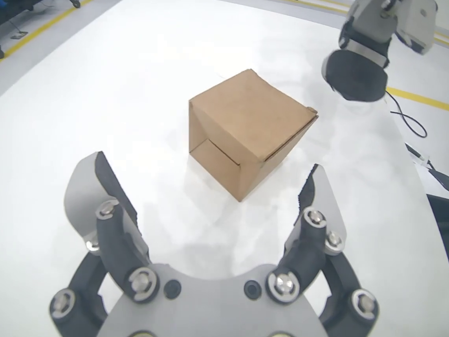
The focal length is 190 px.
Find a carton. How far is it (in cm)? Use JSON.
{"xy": [250, 127], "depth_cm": 15.0}
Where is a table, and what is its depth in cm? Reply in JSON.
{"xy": [92, 84], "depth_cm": 27.1}
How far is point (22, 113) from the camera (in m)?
0.229
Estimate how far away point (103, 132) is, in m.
0.227
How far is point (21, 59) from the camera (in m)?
1.271
